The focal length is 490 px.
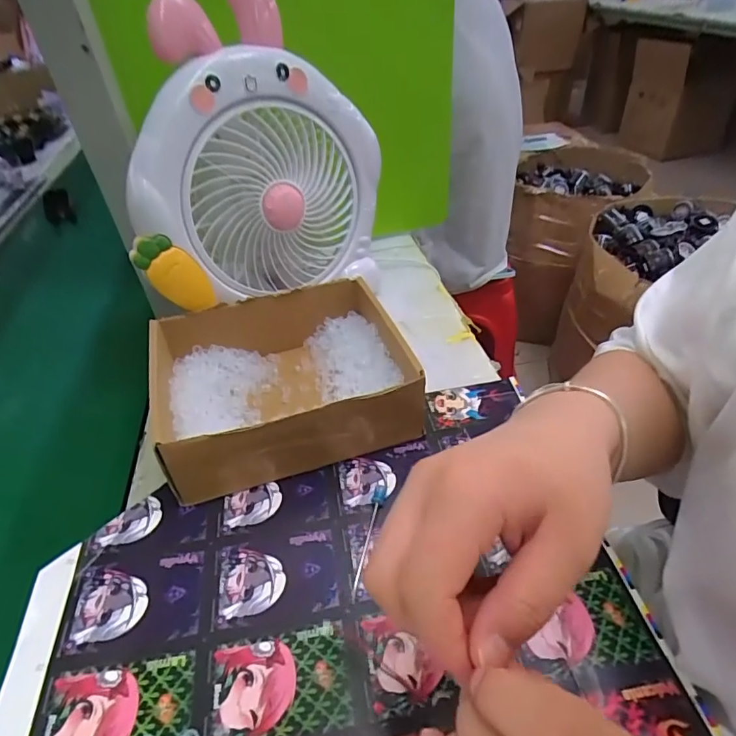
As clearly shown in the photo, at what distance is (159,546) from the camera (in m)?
0.356

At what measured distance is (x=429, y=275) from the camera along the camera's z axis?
2.025 ft

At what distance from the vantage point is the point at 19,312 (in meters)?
0.850

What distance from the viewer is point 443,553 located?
0.572ft

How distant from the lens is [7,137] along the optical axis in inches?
40.97

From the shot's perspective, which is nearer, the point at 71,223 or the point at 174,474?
the point at 174,474

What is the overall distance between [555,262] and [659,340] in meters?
1.149

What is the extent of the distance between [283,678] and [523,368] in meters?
1.428

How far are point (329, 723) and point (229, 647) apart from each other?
7.7 centimetres

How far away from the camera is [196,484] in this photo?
37.0 centimetres

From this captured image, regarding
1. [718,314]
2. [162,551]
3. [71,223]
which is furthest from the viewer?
[71,223]

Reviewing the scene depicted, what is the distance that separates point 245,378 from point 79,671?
257 mm

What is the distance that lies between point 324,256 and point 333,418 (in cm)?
23.0

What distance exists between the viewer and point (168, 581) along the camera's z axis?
0.338 m

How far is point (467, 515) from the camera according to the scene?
0.177 metres

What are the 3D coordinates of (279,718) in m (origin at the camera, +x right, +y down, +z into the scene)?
(-0.050, 0.197, 0.276)

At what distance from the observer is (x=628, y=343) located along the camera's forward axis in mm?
370

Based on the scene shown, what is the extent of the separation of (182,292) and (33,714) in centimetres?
32.4

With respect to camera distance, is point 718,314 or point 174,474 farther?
point 174,474

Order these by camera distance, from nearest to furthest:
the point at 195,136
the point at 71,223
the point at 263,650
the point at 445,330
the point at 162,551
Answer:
the point at 263,650 → the point at 162,551 → the point at 195,136 → the point at 445,330 → the point at 71,223

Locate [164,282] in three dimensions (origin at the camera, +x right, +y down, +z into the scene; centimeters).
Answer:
(-18.6, -7.8, 44.6)

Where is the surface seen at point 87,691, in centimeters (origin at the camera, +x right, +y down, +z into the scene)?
(-16.5, 19.1, 28.8)

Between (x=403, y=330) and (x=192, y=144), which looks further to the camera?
(x=403, y=330)
